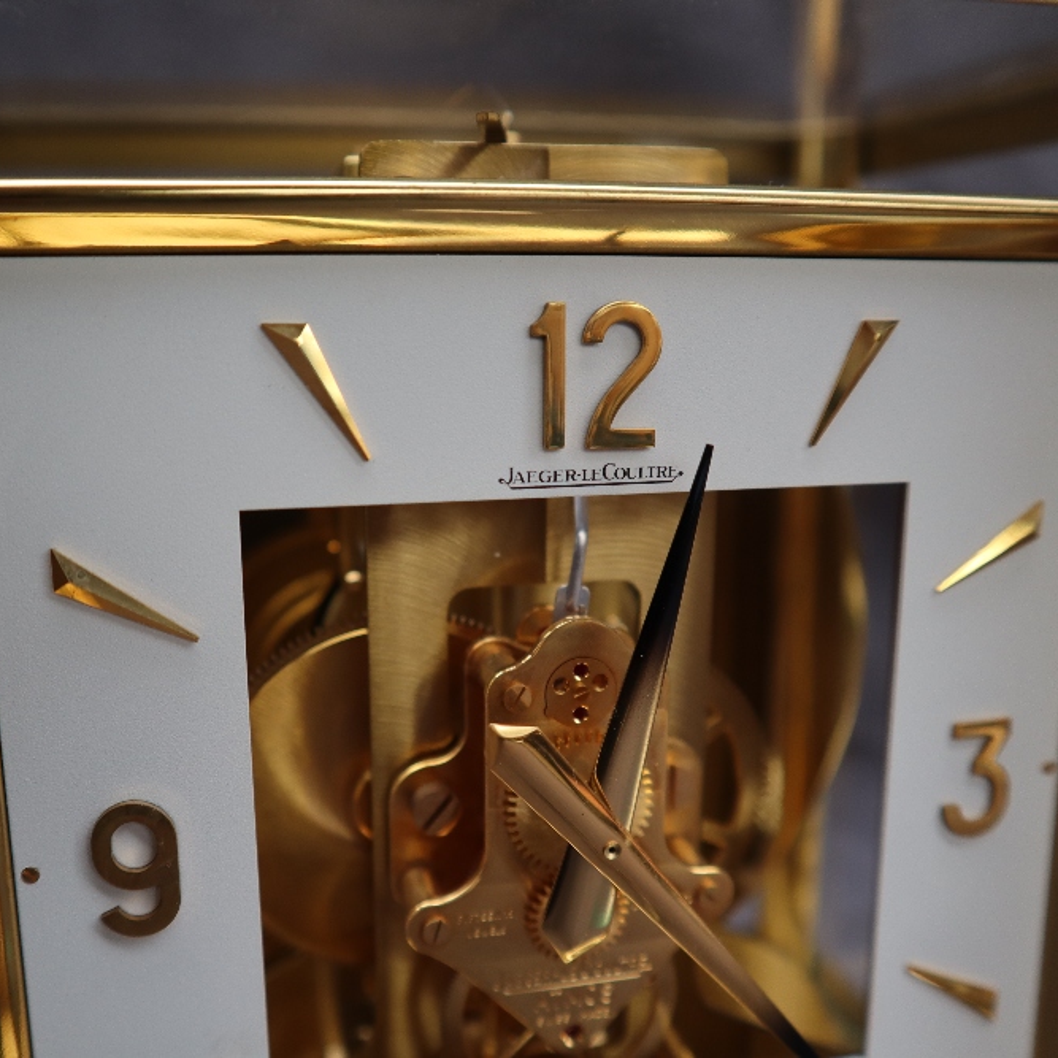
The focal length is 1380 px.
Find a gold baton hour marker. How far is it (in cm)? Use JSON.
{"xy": [108, 597], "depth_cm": 12.8}
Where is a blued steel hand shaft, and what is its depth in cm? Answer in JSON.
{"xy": [627, 739], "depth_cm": 13.7}
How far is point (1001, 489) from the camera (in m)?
0.148
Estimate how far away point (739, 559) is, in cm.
16.9
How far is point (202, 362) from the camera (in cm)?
12.6
